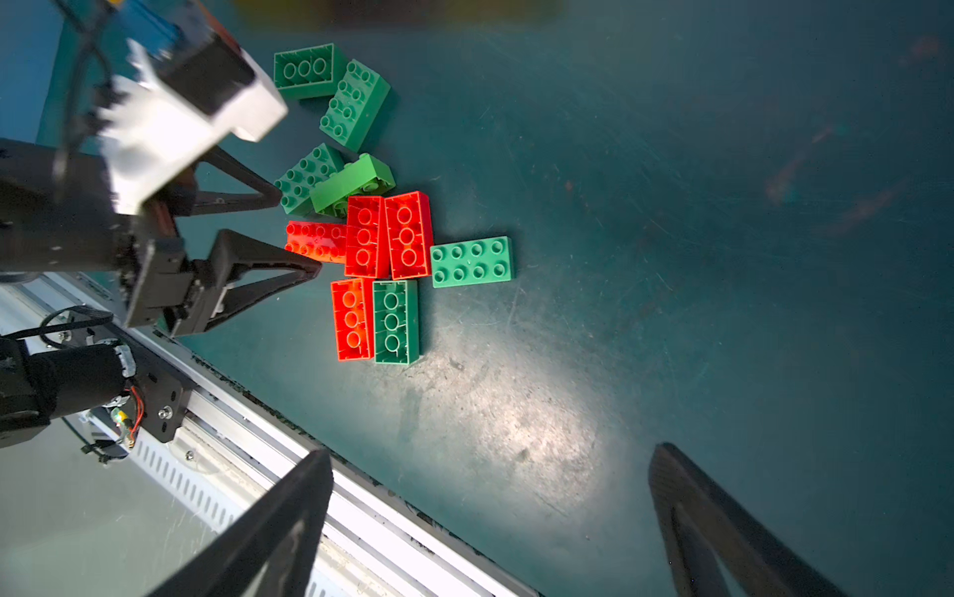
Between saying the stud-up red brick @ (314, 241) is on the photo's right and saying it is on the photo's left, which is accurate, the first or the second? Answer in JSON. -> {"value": "the second"}
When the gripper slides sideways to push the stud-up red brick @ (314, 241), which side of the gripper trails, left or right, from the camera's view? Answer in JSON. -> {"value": "right"}
